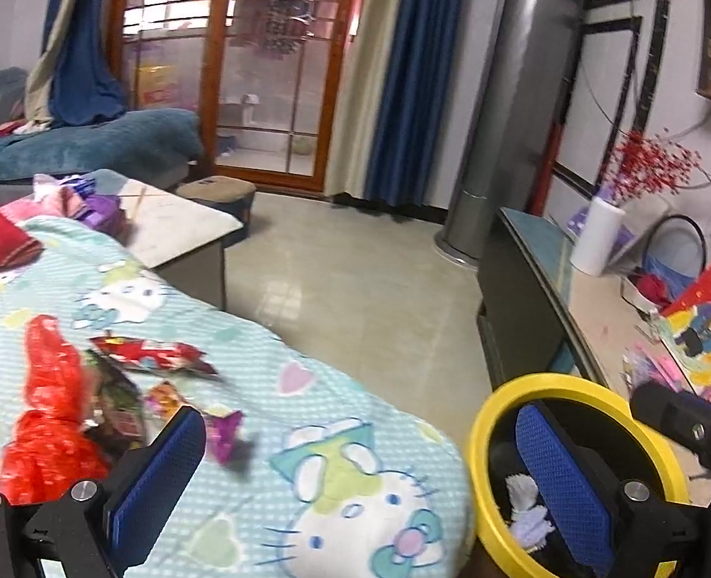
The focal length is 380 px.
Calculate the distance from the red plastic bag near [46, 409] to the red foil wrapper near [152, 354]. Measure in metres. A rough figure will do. It comes to 0.09 m.
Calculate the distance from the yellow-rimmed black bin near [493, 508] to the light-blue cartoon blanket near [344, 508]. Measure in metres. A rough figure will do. It comes to 0.14 m.
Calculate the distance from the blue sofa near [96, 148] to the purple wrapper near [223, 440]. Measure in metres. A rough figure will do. It comes to 1.60 m.
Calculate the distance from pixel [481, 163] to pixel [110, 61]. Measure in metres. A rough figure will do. It comes to 2.42 m.
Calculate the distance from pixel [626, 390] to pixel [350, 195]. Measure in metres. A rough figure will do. It comes to 1.84 m.
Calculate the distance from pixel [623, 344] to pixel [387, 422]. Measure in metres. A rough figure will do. It comes to 0.63 m.
